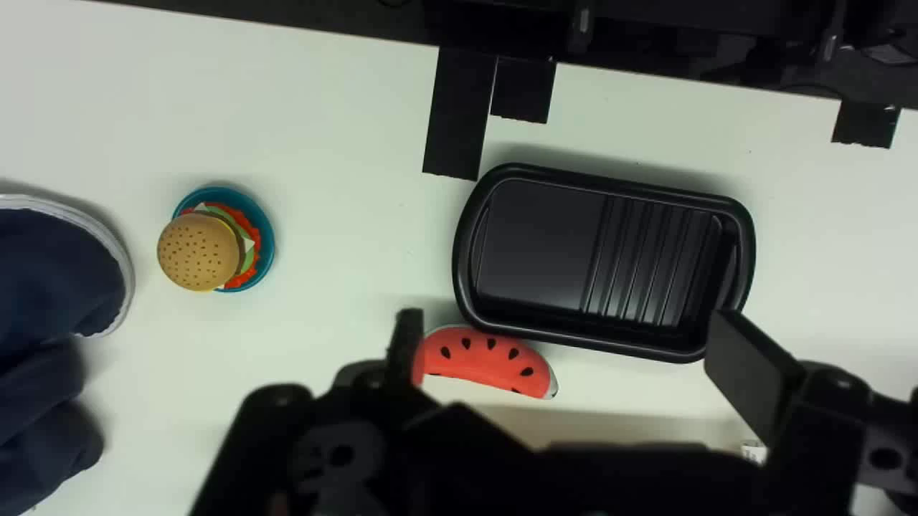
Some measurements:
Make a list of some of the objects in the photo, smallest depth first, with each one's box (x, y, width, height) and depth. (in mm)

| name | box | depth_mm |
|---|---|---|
| toy hamburger | [157, 187, 117, 105] | 441 |
| navy blue cloth | [0, 209, 125, 307] | 467 |
| blue toy plate | [172, 186, 103, 107] | 479 |
| black tray | [453, 163, 301, 200] | 487 |

